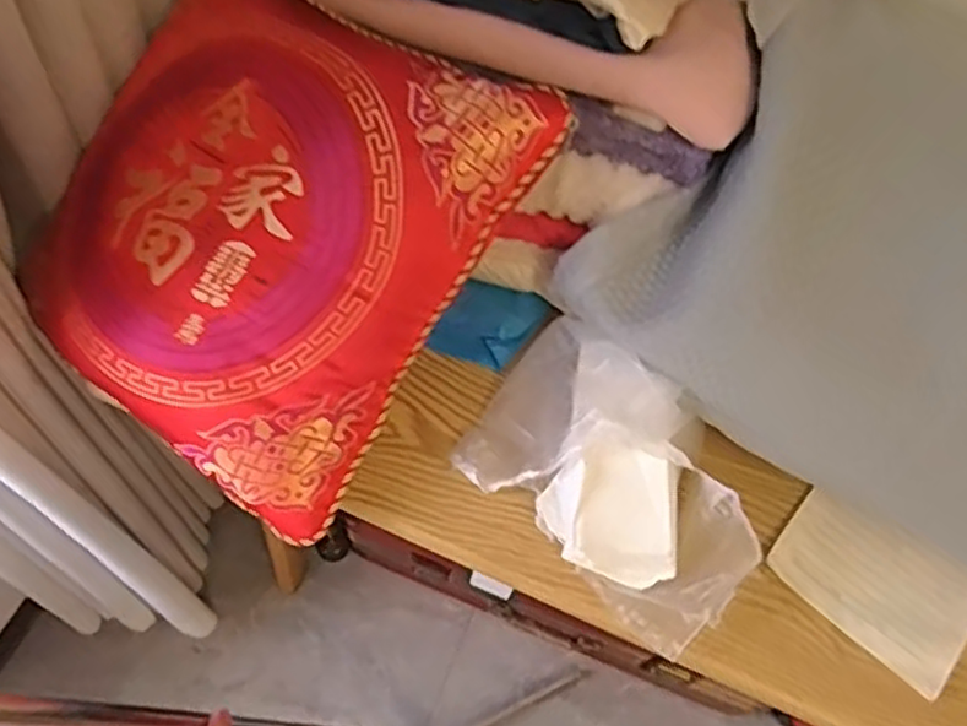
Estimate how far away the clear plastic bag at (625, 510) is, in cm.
65.1
